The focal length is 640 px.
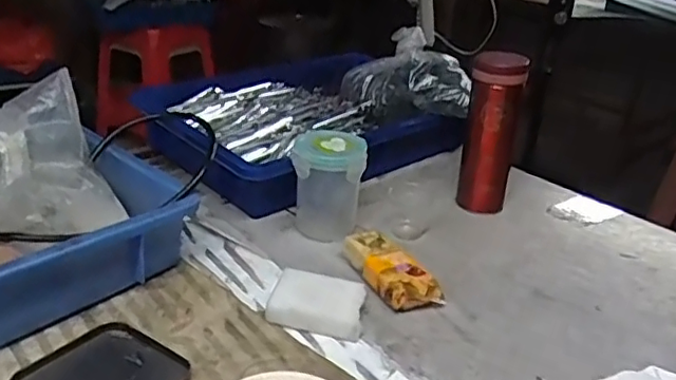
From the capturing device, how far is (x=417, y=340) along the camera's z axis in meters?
0.56

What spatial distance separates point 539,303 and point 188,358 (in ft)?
1.07

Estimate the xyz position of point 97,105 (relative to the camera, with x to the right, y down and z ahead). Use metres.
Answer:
(-0.809, -0.286, 2.146)

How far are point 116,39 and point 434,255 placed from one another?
1.62 m

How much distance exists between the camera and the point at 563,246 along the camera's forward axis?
2.293ft

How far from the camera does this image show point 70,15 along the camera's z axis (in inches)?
76.08

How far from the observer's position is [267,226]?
70.5 cm

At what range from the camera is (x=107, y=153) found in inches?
25.68

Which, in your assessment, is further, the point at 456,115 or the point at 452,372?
the point at 456,115

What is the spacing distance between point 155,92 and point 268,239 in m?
0.28

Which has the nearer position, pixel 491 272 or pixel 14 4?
pixel 491 272

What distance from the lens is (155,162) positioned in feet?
2.61

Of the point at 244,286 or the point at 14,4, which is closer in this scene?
the point at 244,286

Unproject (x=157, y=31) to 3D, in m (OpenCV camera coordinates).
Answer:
(-0.544, -0.480, 1.926)

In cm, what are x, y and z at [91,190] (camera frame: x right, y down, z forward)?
(-23.3, 0.0, 60.3)

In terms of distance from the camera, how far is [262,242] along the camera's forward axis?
685mm

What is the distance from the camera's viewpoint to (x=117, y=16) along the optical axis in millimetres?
1884

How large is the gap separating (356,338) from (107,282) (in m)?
0.22

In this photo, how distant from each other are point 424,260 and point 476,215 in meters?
0.14

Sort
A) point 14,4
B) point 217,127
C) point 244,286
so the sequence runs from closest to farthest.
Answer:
point 244,286, point 217,127, point 14,4

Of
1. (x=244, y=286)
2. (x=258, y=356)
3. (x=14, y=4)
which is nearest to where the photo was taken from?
(x=258, y=356)

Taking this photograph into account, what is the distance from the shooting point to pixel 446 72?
0.83m

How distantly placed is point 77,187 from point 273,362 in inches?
9.89
